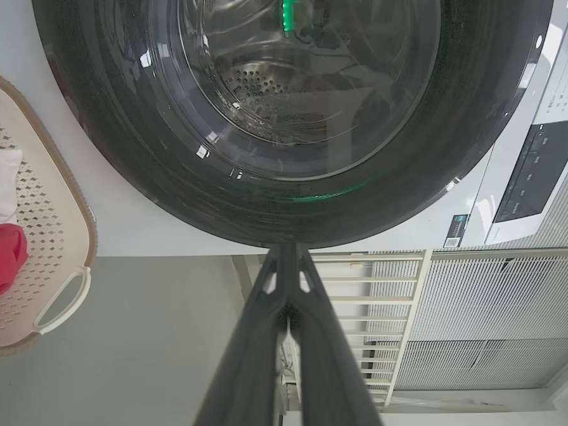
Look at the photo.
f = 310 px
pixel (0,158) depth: 0.387 m
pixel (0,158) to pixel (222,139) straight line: 0.285 m
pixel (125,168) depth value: 0.394 m
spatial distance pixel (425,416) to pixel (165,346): 2.177 m
